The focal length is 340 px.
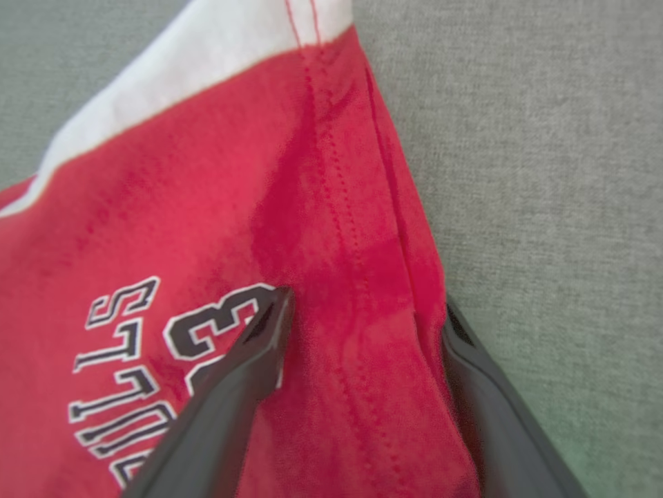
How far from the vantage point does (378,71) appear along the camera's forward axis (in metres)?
0.11

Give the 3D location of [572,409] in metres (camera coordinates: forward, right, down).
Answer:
(0.081, 0.061, 0.041)

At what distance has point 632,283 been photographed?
3.18 inches

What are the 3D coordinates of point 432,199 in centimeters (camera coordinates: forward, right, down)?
(9.7, 2.9, -1.4)

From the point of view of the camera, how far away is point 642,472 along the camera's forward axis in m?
0.07

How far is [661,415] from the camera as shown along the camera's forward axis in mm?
75

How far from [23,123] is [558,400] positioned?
0.22 meters

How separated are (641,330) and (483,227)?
0.05 m

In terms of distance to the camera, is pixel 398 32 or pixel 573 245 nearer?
pixel 573 245

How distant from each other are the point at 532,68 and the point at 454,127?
0.03m

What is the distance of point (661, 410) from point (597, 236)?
4.6cm

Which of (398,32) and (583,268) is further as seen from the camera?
(398,32)

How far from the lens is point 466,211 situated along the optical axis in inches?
3.72

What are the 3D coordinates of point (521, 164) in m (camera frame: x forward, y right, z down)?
(0.093, 0.054, -0.024)

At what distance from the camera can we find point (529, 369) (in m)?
0.09

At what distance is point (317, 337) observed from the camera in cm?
9.7

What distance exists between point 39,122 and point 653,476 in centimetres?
23.9

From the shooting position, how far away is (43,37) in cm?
16.0

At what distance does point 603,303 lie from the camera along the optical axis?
0.269ft

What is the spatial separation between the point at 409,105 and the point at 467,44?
0.03m
